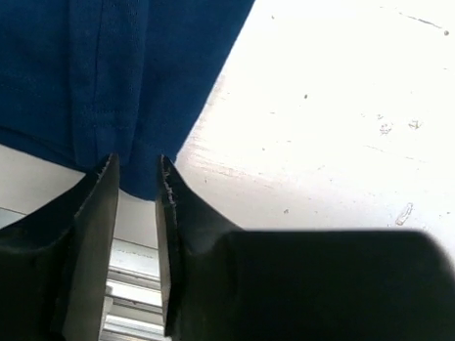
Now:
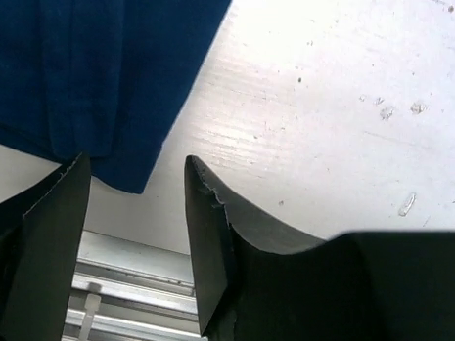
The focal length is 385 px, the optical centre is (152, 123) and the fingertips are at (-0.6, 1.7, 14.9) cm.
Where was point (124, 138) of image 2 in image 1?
[142, 148]
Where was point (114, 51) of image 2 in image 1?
[137, 68]
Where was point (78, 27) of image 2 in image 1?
[104, 46]
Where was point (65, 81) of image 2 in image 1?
[90, 95]
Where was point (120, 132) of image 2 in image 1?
[139, 143]
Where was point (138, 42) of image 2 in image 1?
[157, 60]
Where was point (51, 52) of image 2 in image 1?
[78, 68]
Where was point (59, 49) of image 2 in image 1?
[85, 66]
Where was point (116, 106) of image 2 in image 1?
[136, 119]
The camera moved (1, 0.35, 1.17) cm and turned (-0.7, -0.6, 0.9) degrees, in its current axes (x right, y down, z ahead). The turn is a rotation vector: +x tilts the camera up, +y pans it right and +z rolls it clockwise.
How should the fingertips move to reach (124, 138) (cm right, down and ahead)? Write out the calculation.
Match in image 1: (142, 148)
Lens distortion: small
Without the rotation = (142, 148) rotated by (0.7, 0.6, -0.9) degrees = (146, 143)
Parallax in x = 146 - 124 = 22 px
Pixels from centre = 146 - 152 = -6 px
Depth = (focal length * move right - pixels from centre * move ahead) / parallax = (385 * 1 - (-6) * 1.17) / 22 = (385 - (-7.02)) / 22 = 392.02 / 22 = 17.8 cm
Right of the camera = (x - centre x) * depth / focal length = (124 - 152) * 17.8 / 385 = -1.3 cm
Down from the camera = (y - centre y) * depth / focal length = (138 - 123) * 17.8 / 385 = 0.7 cm
Offset = (right, down, depth) - fingertips = (-1.3, 0.7, 17.8) - (-0.6, 1.7, 14.9) = (-0.7, -1.0, 2.9) cm
Between the fingers? no
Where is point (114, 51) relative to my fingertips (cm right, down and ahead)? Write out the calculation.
Match in image 1: (137, 68)
Lens distortion: small
Without the rotation = (137, 68) rotated by (0.7, 0.6, -0.9) degrees = (140, 63)
Parallax in x = 140 - 114 = 26 px
Pixels from centre = 140 - 152 = -12 px
Depth = (focal length * move right - pixels from centre * move ahead) / parallax = (385 * 1 - (-12) * 1.17) / 26 = (385 - (-14.04)) / 26 = 399.04 / 26 = 15.3 cm
Right of the camera = (x - centre x) * depth / focal length = (114 - 152) * 15.3 / 385 = -1.5 cm
Down from the camera = (y - centre y) * depth / focal length = (51 - 123) * 15.3 / 385 = -2.9 cm
Offset = (right, down, depth) - fingertips = (-1.5, -2.9, 15.3) - (-0.6, 1.7, 14.9) = (-0.9, -4.6, 0.4) cm
Between the fingers? no
